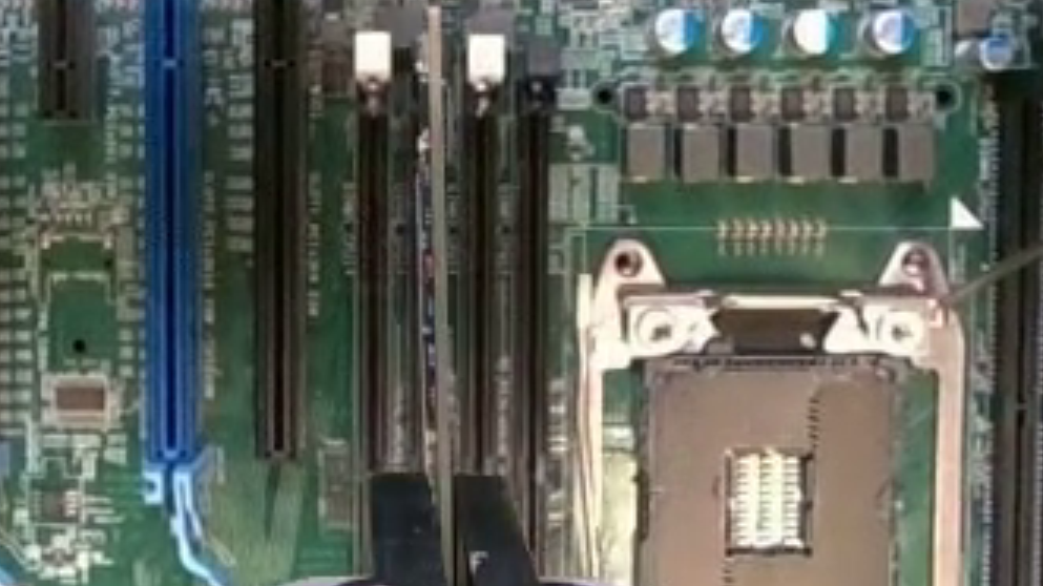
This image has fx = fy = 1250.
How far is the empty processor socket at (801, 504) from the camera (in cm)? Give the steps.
True size ≈ 4.8 cm
Edge pixels: (649, 501), (891, 506)
Size in the image = √((891 - 649)² + (506 - 501)²) = 242 px
Depth = focal length · true size / size in the image = 1250 · 4.8 / 242 = 24.8 cm
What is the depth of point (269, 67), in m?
0.233
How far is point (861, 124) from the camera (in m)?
0.239
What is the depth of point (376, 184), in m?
0.240
